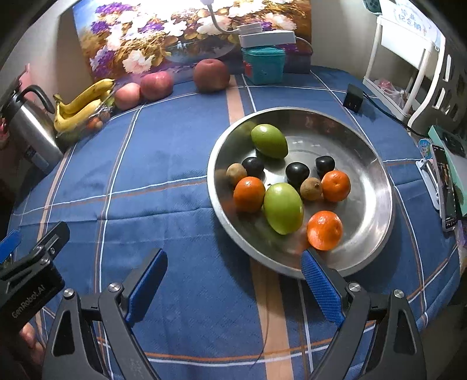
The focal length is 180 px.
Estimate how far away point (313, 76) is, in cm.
35.8
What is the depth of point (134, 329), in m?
0.142
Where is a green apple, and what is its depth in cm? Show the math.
Pixel: (282, 201)
Edges: (274, 184), (292, 232)
Size in pixels = √((292 − 274)² + (232 − 184)²) = 51 px
True size ≈ 5.0 cm
Depth = focal length × true size ÷ size in pixels = 180 × 5.0 ÷ 51 = 17.6 cm
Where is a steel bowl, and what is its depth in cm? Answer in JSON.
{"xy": [313, 134], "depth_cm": 24.2}
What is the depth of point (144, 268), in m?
0.083
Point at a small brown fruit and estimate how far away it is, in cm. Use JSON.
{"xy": [312, 188], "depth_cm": 18.3}
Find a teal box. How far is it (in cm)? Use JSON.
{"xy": [263, 62], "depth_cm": 28.3}
